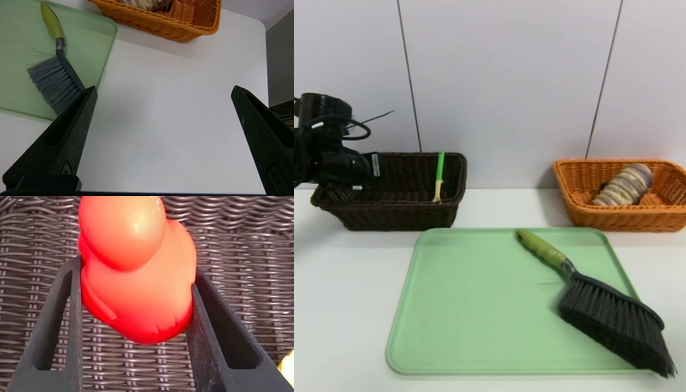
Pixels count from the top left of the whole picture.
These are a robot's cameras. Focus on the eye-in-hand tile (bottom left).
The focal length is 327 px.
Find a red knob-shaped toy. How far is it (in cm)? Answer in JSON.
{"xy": [134, 250], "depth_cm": 9.3}
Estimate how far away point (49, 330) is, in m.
0.09
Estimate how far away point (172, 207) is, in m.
0.22
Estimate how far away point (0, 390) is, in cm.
19.3
